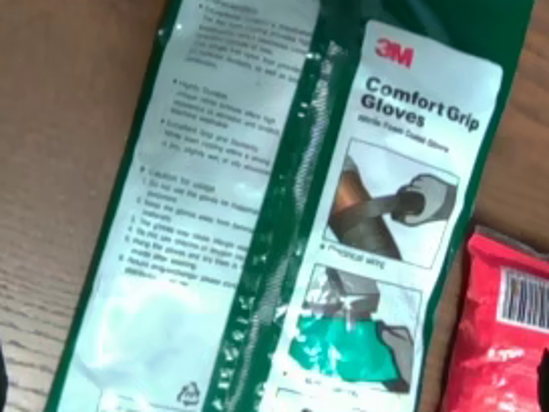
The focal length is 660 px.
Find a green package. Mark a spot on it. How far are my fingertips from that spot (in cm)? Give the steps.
Where the fingertips would meet: at (262, 362), depth ≈ 9.5 cm
Green package: at (340, 35), depth ≈ 24.7 cm
Ahead = object depth - fingertip depth = 24.7 - 9.5 = 15.2 cm
Right of the fingertips ≈ 2.8 cm
Down from the fingertips ≈ -7.0 cm
Straight-line distance = √(ahead² + right² + down²) = √(15.2² + 2.8² + (-7.0)²) = 17.0 cm
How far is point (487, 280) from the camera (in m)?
0.248
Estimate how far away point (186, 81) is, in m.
0.238
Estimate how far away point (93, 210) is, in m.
0.241
